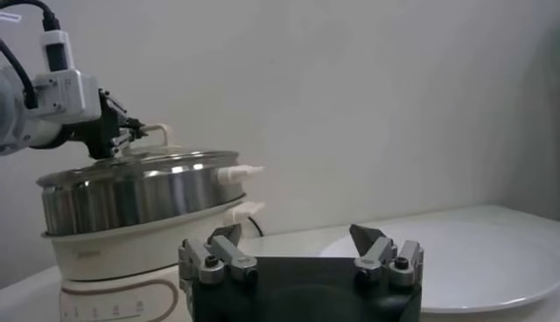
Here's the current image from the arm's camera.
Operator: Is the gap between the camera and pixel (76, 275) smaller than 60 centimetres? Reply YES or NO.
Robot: YES
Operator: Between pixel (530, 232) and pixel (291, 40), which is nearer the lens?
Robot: pixel (530, 232)
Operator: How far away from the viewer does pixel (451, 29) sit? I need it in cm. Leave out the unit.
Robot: 72.3
